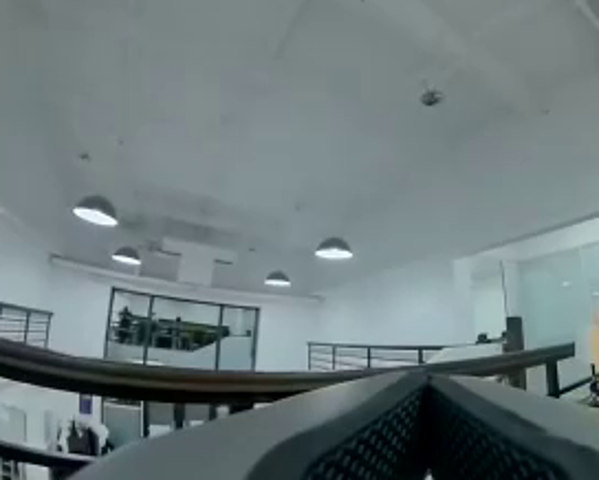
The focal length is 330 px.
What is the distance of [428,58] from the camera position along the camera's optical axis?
264.0 cm

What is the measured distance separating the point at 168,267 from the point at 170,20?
4.586 m

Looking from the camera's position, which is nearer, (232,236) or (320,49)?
(320,49)

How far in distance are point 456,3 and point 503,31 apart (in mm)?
519

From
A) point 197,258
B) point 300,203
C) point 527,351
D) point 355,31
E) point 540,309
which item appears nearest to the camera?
point 527,351

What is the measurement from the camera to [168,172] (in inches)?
204.64

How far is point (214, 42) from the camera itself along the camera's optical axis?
2.994 m

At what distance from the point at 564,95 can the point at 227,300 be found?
6614 mm

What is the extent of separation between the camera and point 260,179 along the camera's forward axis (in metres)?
5.120

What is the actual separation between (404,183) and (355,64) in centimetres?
231.9

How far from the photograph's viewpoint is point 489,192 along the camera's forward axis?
3312 mm

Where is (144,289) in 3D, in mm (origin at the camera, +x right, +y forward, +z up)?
(-2954, 6565, -937)

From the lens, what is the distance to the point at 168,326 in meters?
6.692

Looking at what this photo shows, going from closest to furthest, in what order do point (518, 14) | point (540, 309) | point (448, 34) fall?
point (518, 14)
point (448, 34)
point (540, 309)

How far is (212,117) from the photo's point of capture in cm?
399.3

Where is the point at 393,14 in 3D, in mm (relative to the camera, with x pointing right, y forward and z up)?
(607, 2185, 1767)

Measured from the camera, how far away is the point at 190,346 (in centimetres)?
668.4

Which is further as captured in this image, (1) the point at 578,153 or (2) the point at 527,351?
(1) the point at 578,153

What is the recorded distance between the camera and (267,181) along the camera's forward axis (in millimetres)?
5165

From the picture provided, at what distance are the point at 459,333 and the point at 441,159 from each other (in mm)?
2422

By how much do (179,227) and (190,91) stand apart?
3412 mm

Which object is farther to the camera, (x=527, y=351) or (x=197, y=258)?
(x=197, y=258)

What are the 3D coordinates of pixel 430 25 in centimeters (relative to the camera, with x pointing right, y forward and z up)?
(95.6, 224.8, 178.8)
